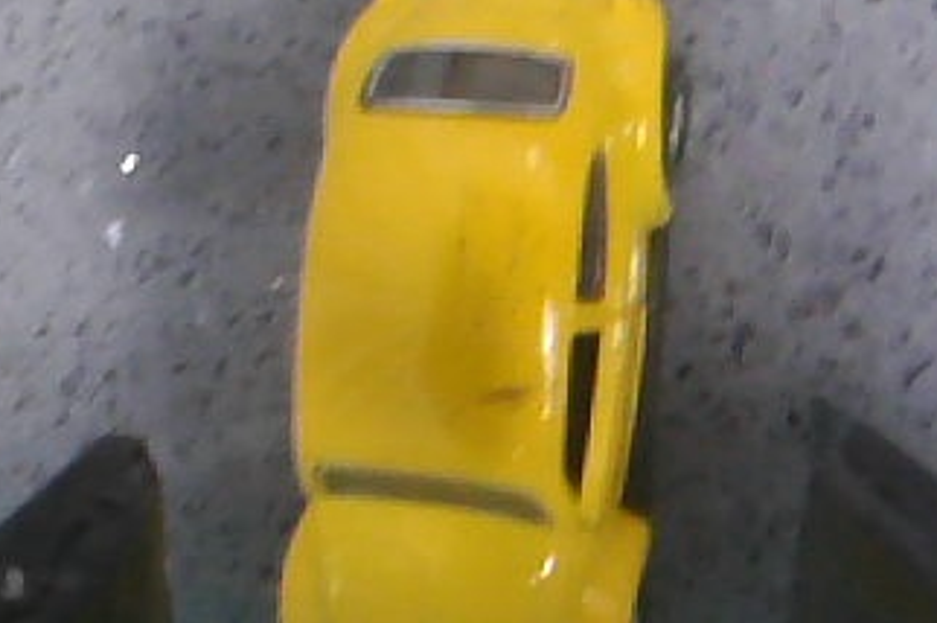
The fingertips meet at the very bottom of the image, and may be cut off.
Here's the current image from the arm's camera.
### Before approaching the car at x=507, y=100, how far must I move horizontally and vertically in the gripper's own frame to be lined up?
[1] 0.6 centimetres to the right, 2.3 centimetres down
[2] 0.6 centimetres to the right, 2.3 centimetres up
[2]

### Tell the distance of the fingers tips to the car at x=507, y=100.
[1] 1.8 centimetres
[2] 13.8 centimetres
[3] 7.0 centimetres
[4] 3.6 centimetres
[3]

